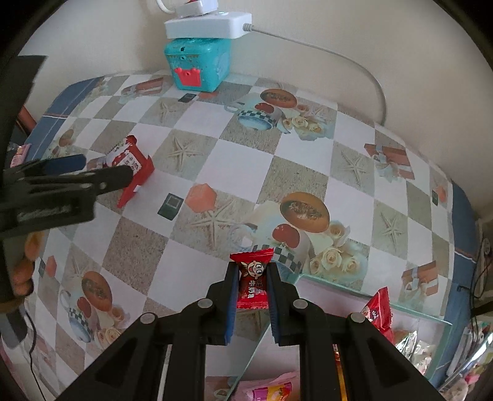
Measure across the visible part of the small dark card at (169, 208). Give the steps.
Actual size ≈ 2.5 cm
Edge pixels: (164, 218), (177, 196)
Apparent size = √((177 − 164)² + (218 − 196)²) = 26 px
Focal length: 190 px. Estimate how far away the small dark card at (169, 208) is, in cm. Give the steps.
Depth = focal length × actual size ÷ apparent size = 190 × 2.5 ÷ 26 = 18.3 cm
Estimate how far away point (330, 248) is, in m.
0.173
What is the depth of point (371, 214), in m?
0.187
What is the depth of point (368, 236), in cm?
17.9
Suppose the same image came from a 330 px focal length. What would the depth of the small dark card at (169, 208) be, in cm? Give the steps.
Depth = focal length × actual size ÷ apparent size = 330 × 2.5 ÷ 26 = 31.7 cm
